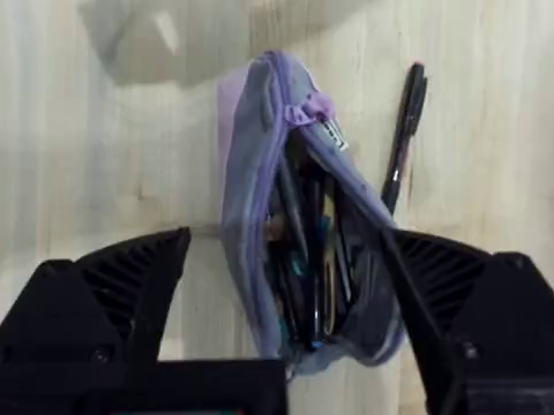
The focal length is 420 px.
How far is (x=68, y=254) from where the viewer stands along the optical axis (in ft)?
1.019

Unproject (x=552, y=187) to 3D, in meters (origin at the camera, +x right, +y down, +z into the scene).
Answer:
(0.233, -0.017, 0.355)

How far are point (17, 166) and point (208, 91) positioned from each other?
0.147 metres

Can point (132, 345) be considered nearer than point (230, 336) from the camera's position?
Yes

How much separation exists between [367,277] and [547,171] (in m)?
0.197

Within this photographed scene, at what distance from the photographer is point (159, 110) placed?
0.314 metres

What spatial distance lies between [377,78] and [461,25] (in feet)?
0.272

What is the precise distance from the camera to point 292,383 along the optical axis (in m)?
0.334

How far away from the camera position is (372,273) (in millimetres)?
278

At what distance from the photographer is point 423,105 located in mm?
333

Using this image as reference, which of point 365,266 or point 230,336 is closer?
point 365,266

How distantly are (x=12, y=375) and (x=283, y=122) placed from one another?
0.169 m

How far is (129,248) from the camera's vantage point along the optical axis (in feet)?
0.518

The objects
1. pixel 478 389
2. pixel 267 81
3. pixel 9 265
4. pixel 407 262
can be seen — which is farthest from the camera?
pixel 9 265

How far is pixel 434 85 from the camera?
1.108 ft

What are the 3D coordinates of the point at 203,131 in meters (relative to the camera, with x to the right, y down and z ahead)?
(-0.055, -0.057, 0.318)

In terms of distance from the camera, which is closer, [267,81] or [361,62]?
[267,81]

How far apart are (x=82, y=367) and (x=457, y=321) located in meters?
0.099

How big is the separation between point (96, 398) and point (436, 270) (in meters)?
0.108

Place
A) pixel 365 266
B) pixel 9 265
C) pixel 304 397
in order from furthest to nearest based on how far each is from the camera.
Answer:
pixel 304 397 > pixel 9 265 > pixel 365 266

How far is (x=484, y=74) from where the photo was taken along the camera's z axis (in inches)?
13.49

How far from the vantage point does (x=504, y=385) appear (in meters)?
0.099

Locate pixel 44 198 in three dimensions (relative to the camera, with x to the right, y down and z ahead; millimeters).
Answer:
(-168, -6, 307)
